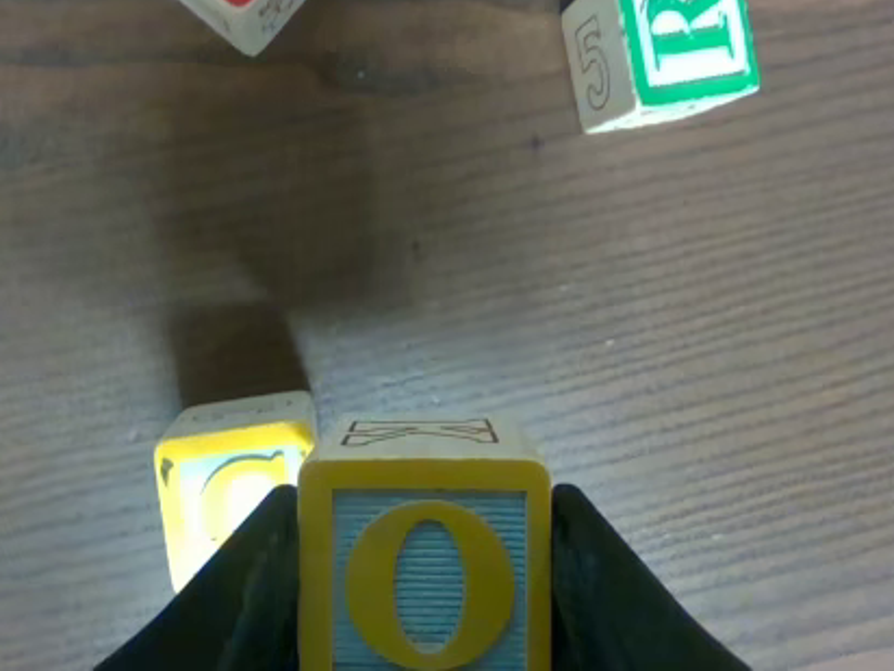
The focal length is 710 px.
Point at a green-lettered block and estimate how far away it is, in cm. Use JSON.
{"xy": [658, 33], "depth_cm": 14.2}
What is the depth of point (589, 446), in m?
0.175
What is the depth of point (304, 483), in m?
0.081
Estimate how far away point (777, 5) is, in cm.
17.7
